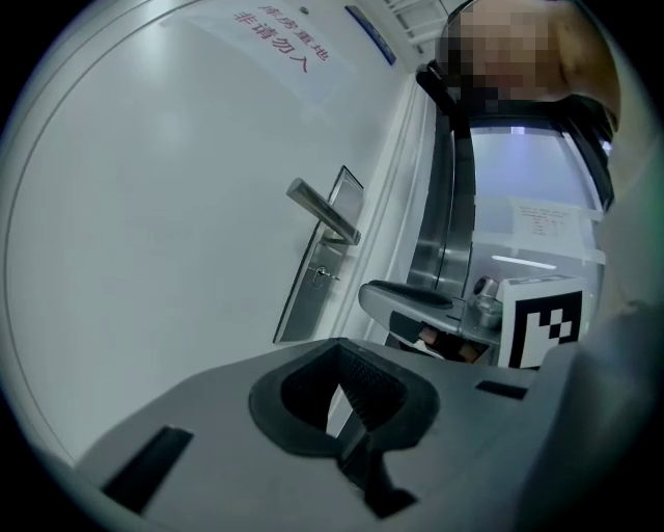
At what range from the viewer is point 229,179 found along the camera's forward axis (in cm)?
15.2

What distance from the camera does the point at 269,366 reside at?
0.07m

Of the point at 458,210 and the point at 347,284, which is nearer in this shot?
the point at 347,284

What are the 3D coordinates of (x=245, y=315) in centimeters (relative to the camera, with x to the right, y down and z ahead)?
(-12.1, 6.9, 19.3)

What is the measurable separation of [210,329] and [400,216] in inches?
16.48

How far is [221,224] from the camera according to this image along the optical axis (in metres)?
0.16

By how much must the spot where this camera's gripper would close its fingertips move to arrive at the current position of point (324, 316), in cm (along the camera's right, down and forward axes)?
(-2.5, 4.2, 17.1)

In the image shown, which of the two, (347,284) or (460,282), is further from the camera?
(460,282)

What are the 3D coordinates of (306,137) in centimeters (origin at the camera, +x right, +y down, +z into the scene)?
(-4.2, -20.1, 20.5)

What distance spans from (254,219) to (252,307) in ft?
0.39

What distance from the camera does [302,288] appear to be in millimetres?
241

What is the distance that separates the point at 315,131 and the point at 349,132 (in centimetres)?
9.0

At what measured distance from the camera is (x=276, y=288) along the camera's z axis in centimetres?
22.2

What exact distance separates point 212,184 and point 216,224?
0.05 m

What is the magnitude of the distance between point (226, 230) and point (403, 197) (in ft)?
1.22

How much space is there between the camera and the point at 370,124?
29.7 cm

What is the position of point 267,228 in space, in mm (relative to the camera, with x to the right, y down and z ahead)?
(-89, -49, 197)

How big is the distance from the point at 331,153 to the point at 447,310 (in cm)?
28.7

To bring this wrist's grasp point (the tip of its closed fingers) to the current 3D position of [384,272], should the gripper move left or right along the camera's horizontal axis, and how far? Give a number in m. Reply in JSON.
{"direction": "right", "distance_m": 0.102}

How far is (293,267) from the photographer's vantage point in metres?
0.24

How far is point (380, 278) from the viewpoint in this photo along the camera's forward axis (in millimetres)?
324

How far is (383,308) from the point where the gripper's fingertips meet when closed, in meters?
0.04

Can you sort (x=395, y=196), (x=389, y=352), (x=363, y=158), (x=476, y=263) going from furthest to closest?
(x=476, y=263), (x=395, y=196), (x=363, y=158), (x=389, y=352)

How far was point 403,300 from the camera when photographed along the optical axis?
0.12 metres

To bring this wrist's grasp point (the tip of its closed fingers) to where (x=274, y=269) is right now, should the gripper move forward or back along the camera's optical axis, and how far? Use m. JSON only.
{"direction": "forward", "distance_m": 0.105}

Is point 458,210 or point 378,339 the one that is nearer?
point 378,339

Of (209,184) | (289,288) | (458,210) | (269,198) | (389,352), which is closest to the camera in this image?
(389,352)
